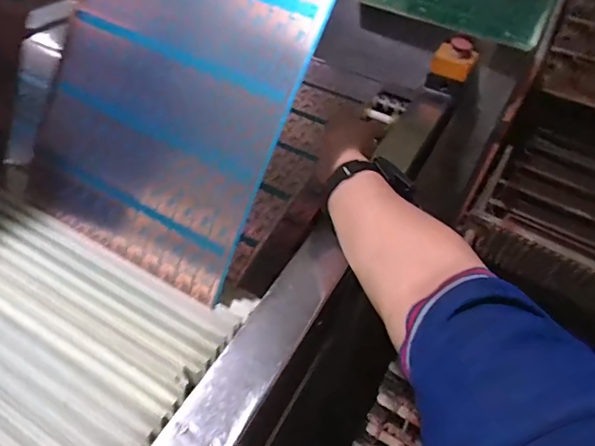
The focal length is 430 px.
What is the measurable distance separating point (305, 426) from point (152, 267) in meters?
0.82

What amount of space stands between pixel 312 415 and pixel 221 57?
0.98m

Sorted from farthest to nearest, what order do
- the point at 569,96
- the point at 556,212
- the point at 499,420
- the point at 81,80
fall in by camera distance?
1. the point at 556,212
2. the point at 569,96
3. the point at 81,80
4. the point at 499,420

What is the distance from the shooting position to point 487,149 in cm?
96.9

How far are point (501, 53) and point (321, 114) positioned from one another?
0.40 m

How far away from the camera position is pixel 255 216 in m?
0.59

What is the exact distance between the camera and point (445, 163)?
3.261ft

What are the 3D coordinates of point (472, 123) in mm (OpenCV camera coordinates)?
(376, -215, 929)

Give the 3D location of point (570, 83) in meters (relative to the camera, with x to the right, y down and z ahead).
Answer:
(0.590, -0.302, 0.931)

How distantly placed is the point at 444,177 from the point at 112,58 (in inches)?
30.46

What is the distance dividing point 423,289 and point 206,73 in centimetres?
30.0

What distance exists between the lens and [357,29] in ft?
3.00

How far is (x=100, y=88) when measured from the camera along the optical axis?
0.48 m

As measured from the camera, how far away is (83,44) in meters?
0.48

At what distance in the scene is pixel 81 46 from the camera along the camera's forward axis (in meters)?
0.48

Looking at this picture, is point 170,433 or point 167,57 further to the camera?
point 167,57

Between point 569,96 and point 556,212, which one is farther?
point 556,212

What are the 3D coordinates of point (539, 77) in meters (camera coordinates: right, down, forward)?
(0.540, -0.323, 0.960)

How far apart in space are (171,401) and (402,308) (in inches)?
8.97

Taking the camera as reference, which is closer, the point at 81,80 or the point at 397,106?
the point at 81,80

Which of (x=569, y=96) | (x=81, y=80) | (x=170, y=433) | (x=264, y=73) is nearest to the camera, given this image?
(x=170, y=433)

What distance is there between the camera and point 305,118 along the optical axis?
701 mm

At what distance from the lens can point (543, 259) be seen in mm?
693
